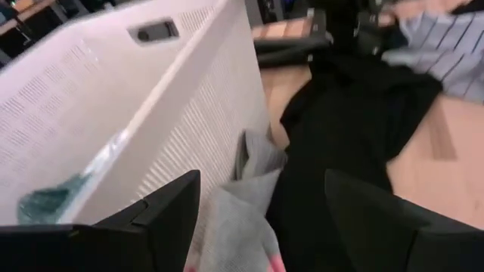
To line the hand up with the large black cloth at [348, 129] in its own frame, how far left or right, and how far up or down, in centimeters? 11.3 cm right, then 3.3 cm down.
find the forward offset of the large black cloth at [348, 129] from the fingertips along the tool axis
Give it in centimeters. 18.0 cm.
